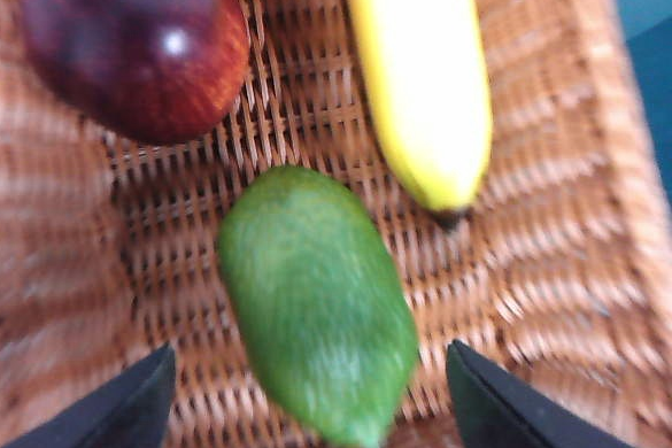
In the picture from the camera on the wrist, what's the up/down difference between the dark red-purple round fruit at (x=137, y=39) and the gripper's direction line in m? Answer in JSON. Use signs: + is up. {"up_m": 0.070}
In this picture, how far from the camera is the brown woven wicker basket at (x=78, y=231) in m? Answer in JSON. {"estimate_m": 0.175}
Is the yellow banana at (x=412, y=5) inside 0.06 meters of the manipulator's finger tips? Answer in JSON. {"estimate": false}
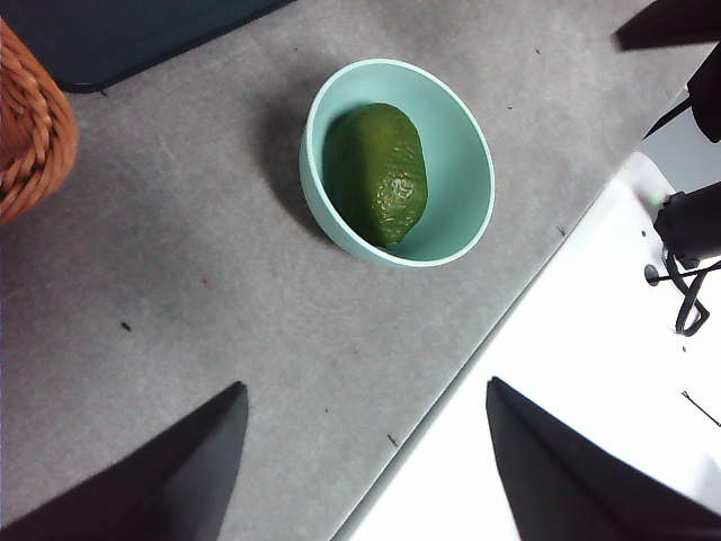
In the picture from the camera on the wrist, what's the up/down difference between the brown woven wicker basket at (x=38, y=130) and the gripper's direction line in m? Answer in JSON. Count up as positive. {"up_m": 0.053}
In this picture, how far from the camera is the bowl at (x=452, y=224) in m? Answer in JSON. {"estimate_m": 0.312}
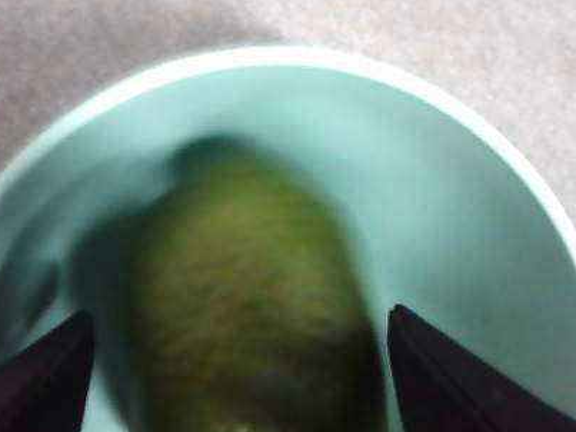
In the picture from the camera on the wrist, what's the up/down difference between the bowl at (x=456, y=233) and the gripper's direction line in m? Answer in JSON. Use signs: + is up. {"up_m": 0.010}
In this picture, how far from the camera is the bowl at (x=456, y=233) in m? Answer in JSON. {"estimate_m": 0.139}
